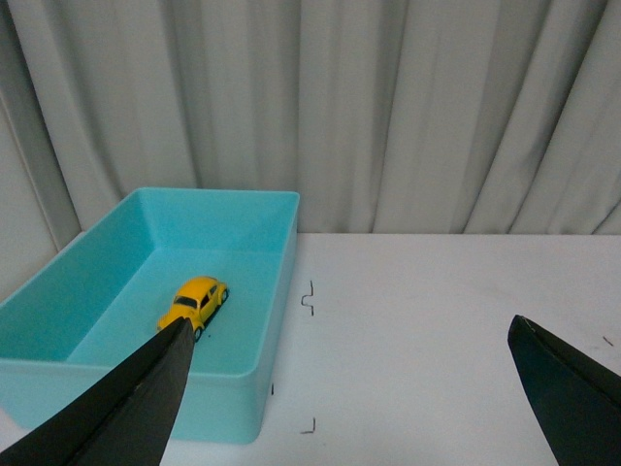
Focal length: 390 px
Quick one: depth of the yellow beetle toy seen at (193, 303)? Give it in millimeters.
~415 millimeters
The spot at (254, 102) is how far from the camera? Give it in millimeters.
~492 millimeters
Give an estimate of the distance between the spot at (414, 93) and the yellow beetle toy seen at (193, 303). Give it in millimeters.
~358 millimeters
